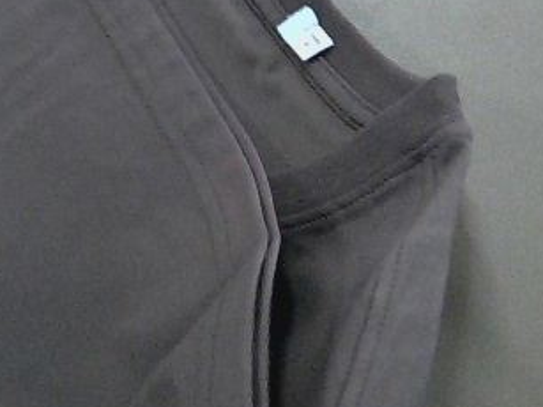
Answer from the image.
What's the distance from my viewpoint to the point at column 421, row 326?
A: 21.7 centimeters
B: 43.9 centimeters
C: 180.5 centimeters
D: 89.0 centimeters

A

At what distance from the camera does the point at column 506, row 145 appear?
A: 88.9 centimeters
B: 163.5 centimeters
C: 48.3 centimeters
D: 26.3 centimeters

D

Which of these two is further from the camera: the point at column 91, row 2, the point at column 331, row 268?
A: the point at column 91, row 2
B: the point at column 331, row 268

A

